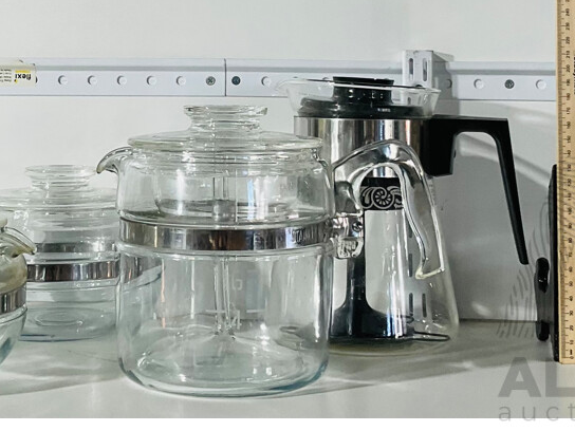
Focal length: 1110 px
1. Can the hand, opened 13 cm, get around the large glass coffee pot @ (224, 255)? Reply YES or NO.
NO.
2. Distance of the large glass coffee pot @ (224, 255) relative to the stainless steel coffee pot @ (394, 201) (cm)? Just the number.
16.7
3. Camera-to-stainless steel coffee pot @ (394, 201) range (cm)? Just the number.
84.1
